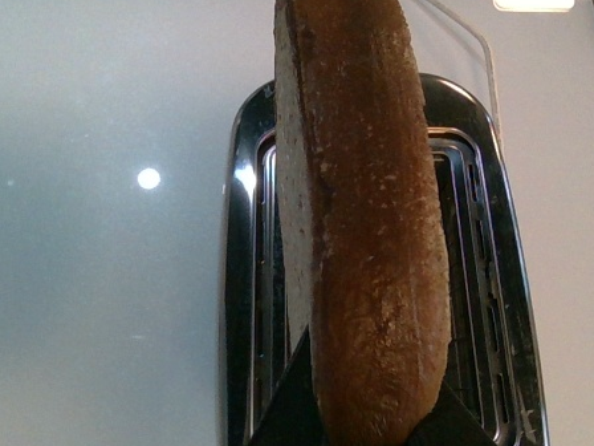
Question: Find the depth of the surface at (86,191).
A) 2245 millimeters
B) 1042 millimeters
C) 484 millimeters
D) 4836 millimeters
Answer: C) 484 millimeters

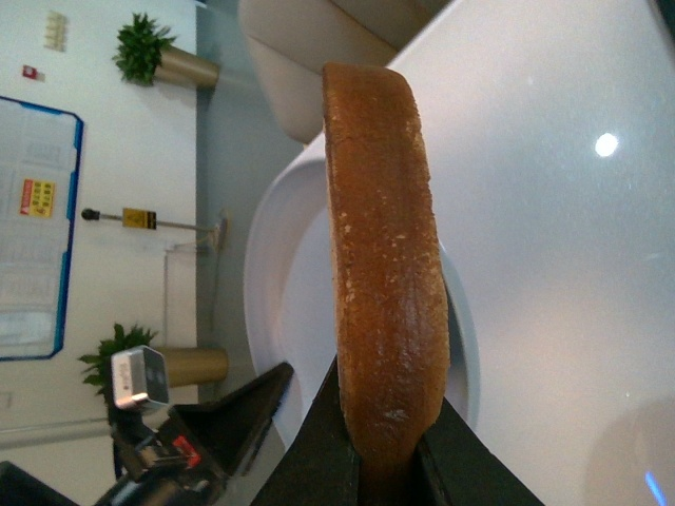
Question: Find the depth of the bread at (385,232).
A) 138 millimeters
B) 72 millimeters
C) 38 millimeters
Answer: B) 72 millimeters

